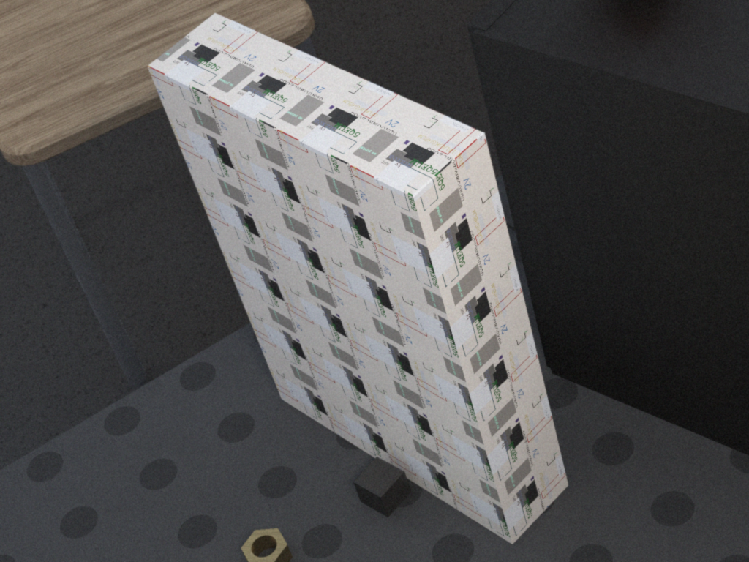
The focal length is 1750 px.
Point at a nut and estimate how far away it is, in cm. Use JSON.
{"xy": [264, 543], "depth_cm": 108.5}
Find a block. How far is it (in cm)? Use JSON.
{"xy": [382, 486], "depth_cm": 107.3}
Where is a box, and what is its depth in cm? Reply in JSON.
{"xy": [370, 266], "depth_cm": 93.6}
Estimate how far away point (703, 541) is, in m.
1.02
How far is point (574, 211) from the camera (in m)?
1.00
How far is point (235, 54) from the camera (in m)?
0.96
